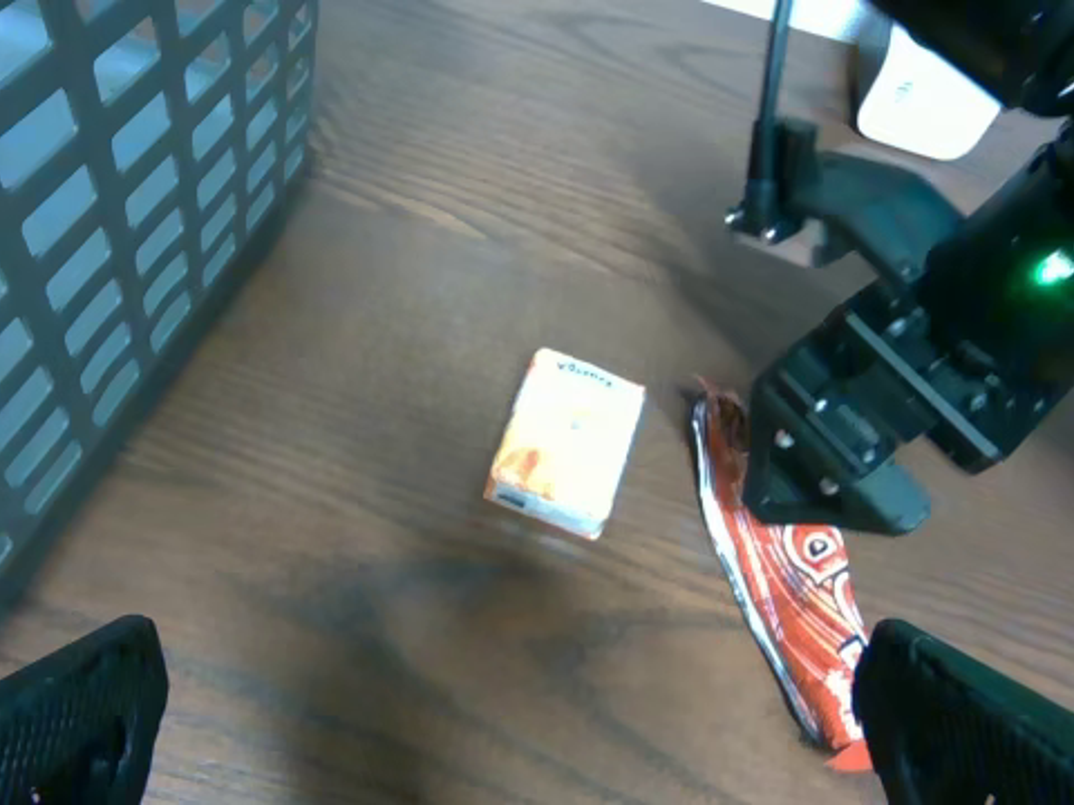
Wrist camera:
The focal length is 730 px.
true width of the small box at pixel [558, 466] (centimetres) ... 5
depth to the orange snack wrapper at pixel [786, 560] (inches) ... 12
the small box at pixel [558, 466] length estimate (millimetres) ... 74
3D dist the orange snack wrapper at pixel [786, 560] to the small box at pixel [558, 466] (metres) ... 0.11
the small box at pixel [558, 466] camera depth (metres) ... 0.30
